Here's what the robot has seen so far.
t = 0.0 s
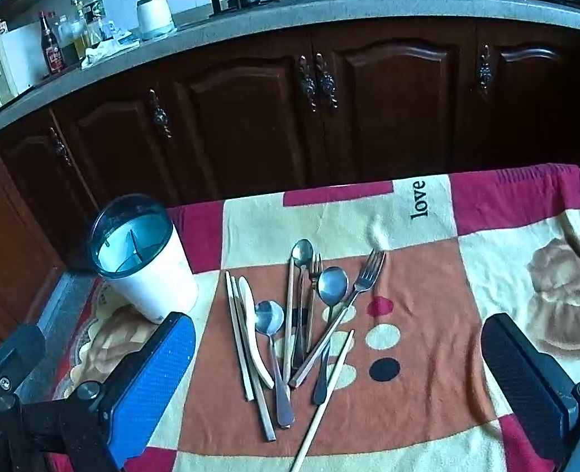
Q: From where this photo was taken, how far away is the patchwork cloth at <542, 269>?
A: 37.0 centimeters.
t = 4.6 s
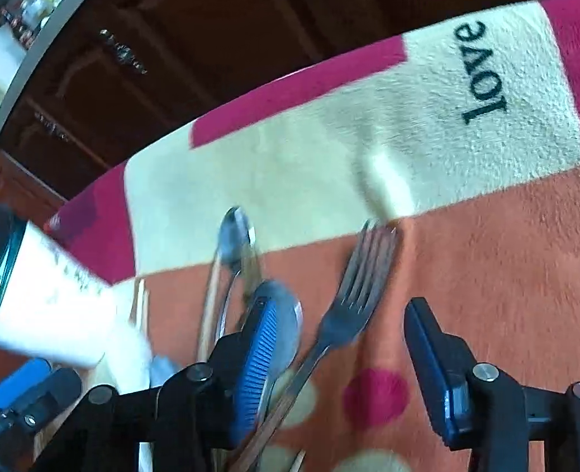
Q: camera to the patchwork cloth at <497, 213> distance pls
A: 14.3 centimeters.
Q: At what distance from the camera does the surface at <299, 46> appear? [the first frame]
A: 71.0 centimeters.
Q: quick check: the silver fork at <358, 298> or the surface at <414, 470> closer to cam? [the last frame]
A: The surface at <414, 470>.
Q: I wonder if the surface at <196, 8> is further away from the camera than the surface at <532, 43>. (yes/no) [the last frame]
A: Yes.
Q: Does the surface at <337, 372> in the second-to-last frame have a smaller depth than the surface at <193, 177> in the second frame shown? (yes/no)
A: No.
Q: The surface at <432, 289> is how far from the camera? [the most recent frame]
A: 15.0 centimeters.
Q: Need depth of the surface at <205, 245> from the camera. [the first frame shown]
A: 51.8 centimeters.
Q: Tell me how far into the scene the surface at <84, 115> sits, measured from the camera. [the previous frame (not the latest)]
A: 84.7 centimeters.
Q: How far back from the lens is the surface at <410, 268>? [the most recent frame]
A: 16.1 centimeters.
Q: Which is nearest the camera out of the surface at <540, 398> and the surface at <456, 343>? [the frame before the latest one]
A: The surface at <540, 398>.
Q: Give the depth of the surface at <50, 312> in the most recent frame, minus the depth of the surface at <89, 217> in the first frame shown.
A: -88.5 centimeters.
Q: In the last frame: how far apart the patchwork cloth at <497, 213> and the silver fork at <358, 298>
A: 8.1 centimeters.
